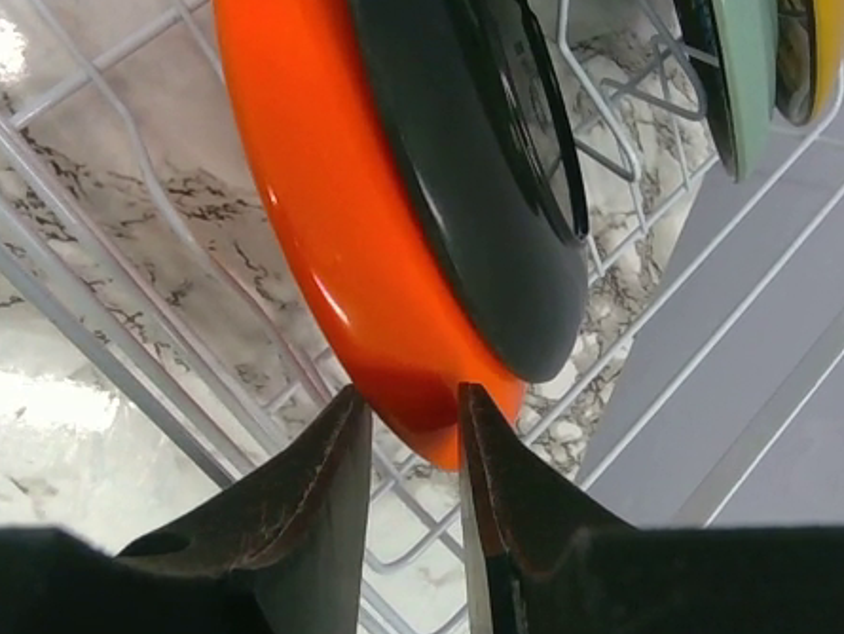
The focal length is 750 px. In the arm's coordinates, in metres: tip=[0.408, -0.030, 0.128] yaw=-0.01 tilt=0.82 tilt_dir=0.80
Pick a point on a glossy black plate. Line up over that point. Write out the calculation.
Glossy black plate: pixel (461, 74)
Where the gripper would land: (412, 400)
Offset right in the picture ≈ 0.018 m
Offset up in the picture ≈ 0.061 m
Picture right, in the arm's axes = (cos(yaw), sin(yaw)) = (cos(-0.01), sin(-0.01)) = (1.000, -0.010)
Picture up, in the arm's axes = (-sin(yaw), cos(yaw)) = (0.010, 1.000)
Move = offset right * picture right + offset up * picture up = 0.018 * (1.000, -0.010) + 0.061 * (0.010, 1.000) = (0.019, 0.061) m
New position = tip + move = (0.408, -0.030) + (0.019, 0.061) = (0.427, 0.031) m
Length of the move = sqrt(0.019^2 + 0.061^2) = 0.064 m
Already lined up (within 0.02 m)? 0.064 >= 0.02, so no
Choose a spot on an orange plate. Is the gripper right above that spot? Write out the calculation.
Orange plate: pixel (376, 293)
Where the gripper would land: (412, 400)
Offset right in the picture ≈ -0.009 m
Offset up in the picture ≈ 0.024 m
Picture right, in the arm's axes = (cos(yaw), sin(yaw)) = (cos(-0.01), sin(-0.01)) = (1.000, -0.010)
Picture up, in the arm's axes = (-sin(yaw), cos(yaw)) = (0.010, 1.000)
Move = offset right * picture right + offset up * picture up = -0.009 * (1.000, -0.010) + 0.024 * (0.010, 1.000) = (-0.009, 0.024) m
New position = tip + move = (0.408, -0.030) + (-0.009, 0.024) = (0.399, -0.006) m
Length of the move = sqrt((-0.009)^2 + 0.024^2) = 0.026 m
Lined up (within 0.02 m)? 0.026 >= 0.02, so no
